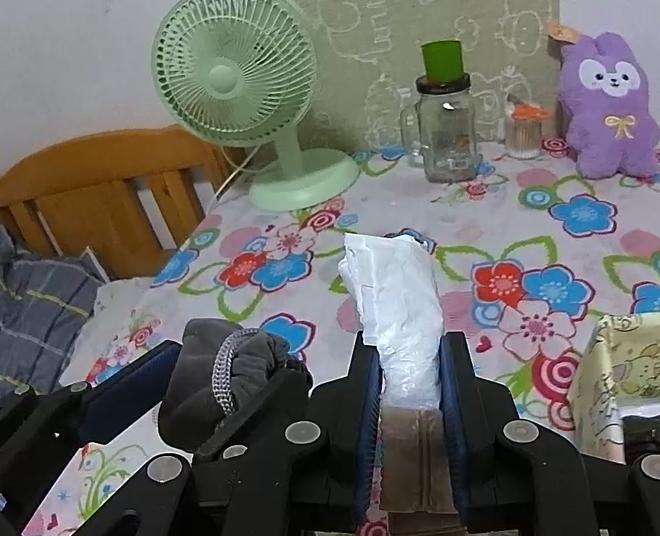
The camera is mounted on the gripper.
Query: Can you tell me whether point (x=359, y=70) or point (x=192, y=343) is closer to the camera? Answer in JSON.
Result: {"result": "point (x=192, y=343)"}
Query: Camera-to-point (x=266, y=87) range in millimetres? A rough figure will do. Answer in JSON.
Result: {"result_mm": 487}
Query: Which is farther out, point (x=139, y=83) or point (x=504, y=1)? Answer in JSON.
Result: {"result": "point (x=139, y=83)"}
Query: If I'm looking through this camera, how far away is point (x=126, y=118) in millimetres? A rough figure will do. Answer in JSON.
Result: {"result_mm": 820}
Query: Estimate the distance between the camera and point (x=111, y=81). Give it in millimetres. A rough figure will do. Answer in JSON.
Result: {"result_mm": 776}
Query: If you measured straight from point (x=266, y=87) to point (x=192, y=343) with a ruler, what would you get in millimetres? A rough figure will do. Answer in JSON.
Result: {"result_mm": 398}
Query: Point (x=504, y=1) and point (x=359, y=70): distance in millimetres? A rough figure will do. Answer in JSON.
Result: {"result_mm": 254}
